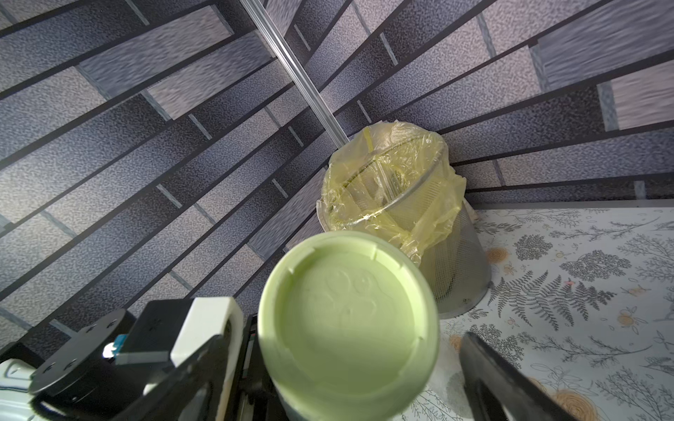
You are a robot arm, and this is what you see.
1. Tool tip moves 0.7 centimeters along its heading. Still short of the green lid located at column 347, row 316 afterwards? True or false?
true
